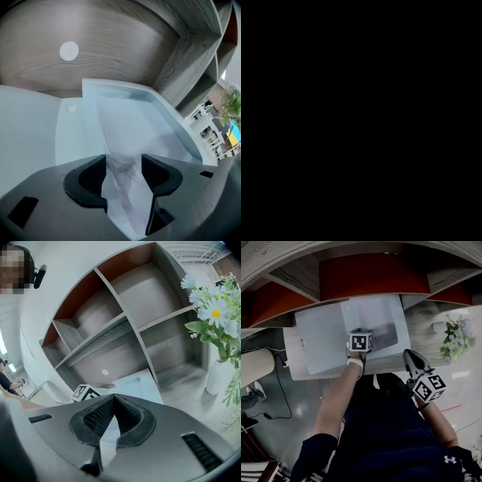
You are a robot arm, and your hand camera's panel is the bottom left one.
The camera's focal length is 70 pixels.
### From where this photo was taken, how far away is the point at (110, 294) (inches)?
10.3

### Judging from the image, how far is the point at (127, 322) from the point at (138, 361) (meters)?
0.214

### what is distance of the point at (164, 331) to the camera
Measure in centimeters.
29.9

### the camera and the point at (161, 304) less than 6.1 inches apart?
No

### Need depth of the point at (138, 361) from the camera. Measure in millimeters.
399

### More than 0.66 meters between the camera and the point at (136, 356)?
No

